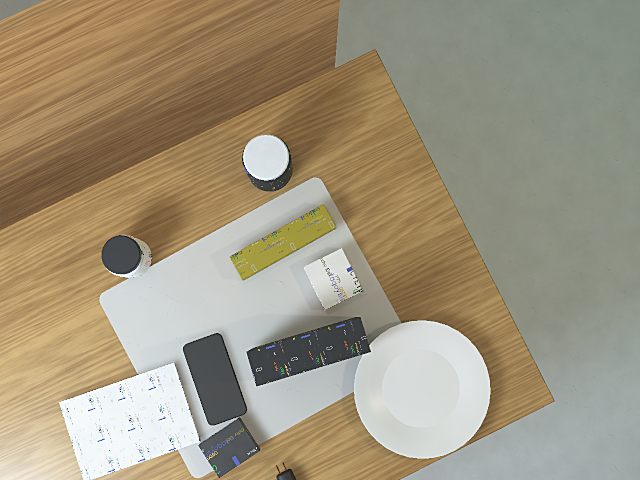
the jar located at (126,256) - width = 0.1 m.
longest extent of the box located at (283,242) = 0.2 m.
camera depth of the jar located at (126,256) = 1.5 m.
direct distance the box located at (283,242)–the jar located at (126,256) = 0.3 m.
depth reading for the box located at (283,242) = 1.5 m.
the book camera distance = 1.5 m.
